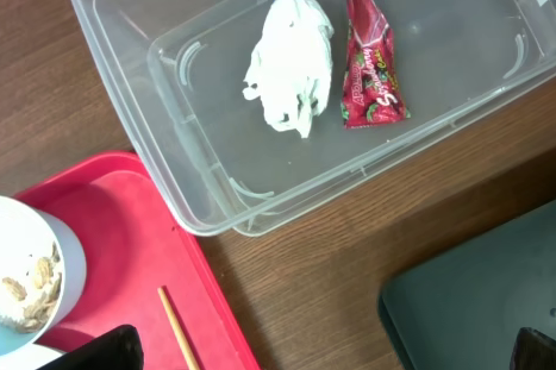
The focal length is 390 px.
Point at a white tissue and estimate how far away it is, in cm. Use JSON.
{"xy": [288, 75], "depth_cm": 30.0}
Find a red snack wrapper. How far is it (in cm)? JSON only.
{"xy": [373, 105], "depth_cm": 30.8}
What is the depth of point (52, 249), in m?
0.309
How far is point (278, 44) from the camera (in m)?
0.296
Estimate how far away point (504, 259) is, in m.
0.319
